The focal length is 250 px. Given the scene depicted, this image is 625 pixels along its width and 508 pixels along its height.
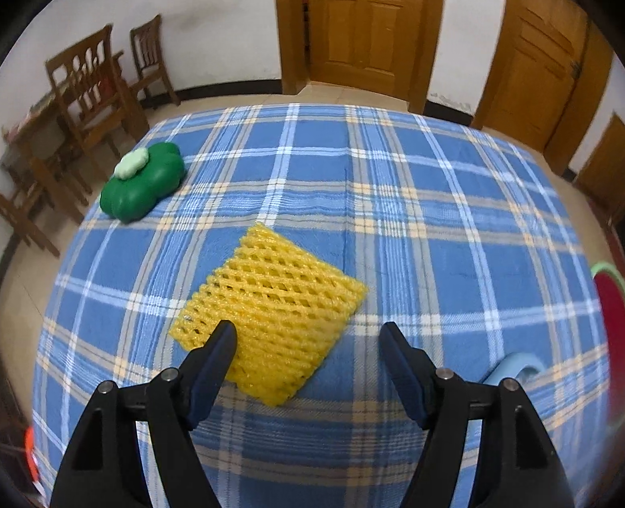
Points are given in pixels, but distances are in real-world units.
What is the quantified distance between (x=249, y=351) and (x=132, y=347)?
8.6 cm

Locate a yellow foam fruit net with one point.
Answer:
(271, 316)

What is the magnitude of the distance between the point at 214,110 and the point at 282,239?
25.6 cm

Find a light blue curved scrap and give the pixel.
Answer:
(514,368)

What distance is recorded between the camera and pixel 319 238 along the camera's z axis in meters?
0.158

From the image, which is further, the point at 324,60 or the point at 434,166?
the point at 324,60

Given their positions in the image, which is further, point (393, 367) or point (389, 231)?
point (389, 231)

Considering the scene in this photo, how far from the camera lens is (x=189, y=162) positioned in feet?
0.695

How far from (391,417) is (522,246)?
0.171 metres

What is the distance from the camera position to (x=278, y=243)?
0.460 feet

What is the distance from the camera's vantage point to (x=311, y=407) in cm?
10.6

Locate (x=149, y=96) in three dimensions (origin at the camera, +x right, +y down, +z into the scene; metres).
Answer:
(-1.519, -1.490, 1.561)

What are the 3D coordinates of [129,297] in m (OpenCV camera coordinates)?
(-0.130, 0.030, 0.137)

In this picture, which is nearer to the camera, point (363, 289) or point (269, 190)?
point (363, 289)

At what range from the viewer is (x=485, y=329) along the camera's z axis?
0.120 metres

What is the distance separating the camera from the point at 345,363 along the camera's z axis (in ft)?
0.384

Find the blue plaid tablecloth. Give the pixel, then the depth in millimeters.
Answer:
[395, 220], 164 millimeters

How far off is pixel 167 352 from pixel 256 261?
0.078 meters

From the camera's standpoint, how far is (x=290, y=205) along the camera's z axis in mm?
173

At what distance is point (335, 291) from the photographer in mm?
127
